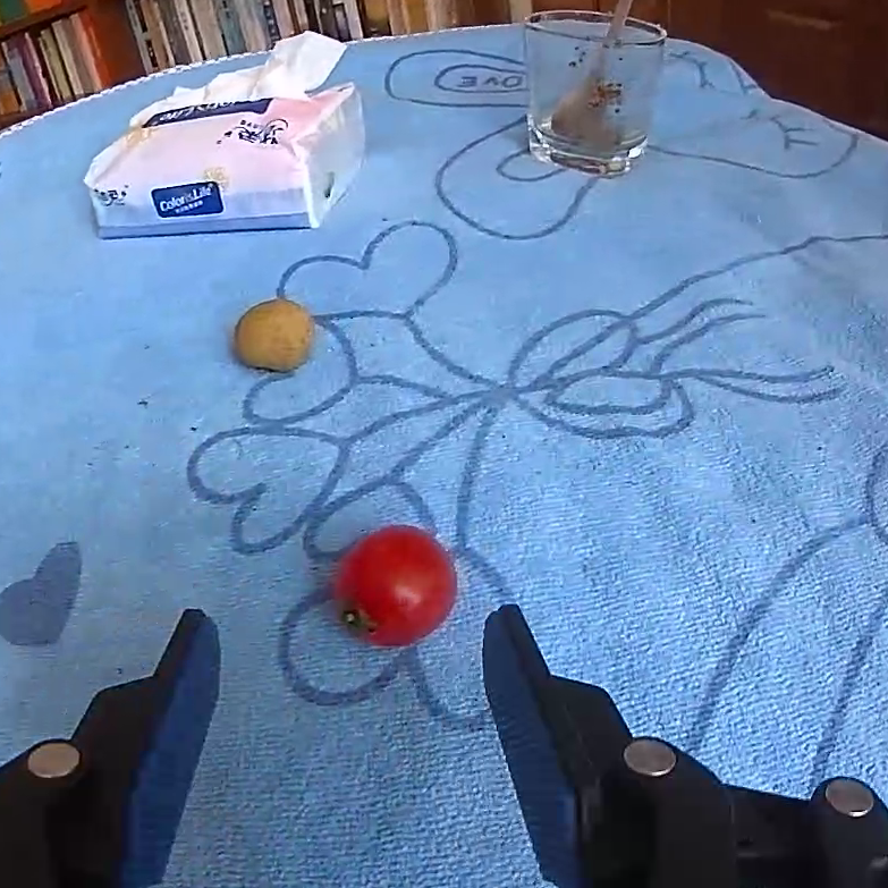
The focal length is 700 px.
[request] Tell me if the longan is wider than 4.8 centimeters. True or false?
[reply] false
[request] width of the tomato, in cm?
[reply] Probably around 2.9 centimeters.
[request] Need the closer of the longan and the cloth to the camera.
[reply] The cloth is closer.
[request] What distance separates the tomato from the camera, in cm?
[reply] It's about 15.5 centimeters away.
